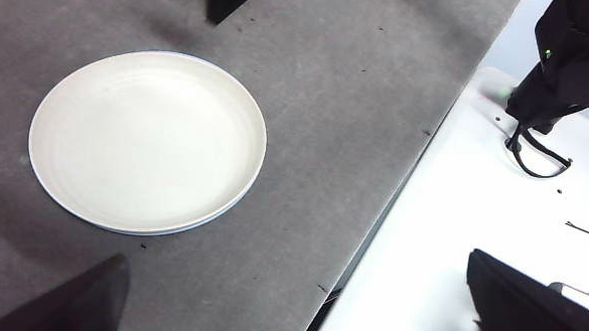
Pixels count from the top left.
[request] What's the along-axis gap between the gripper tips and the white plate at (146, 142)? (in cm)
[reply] 31.0 centimetres
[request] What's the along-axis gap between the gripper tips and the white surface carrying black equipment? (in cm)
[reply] 34.7 centimetres
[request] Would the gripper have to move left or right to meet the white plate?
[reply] left
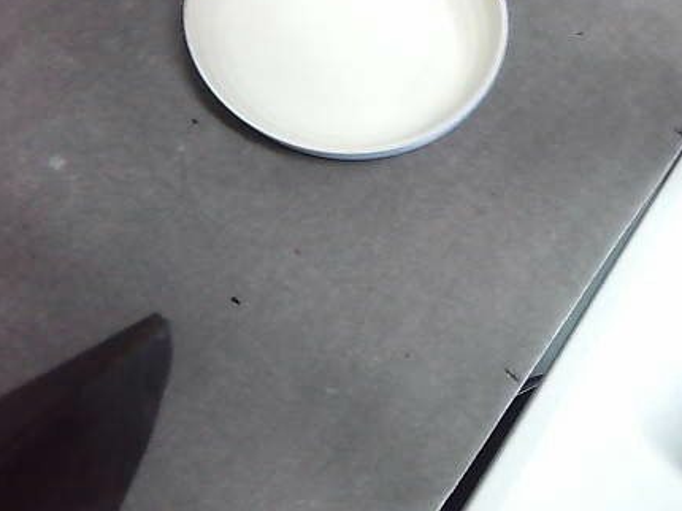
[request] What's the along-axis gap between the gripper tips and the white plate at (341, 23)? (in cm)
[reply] 40.1 centimetres
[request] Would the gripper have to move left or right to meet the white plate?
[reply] left
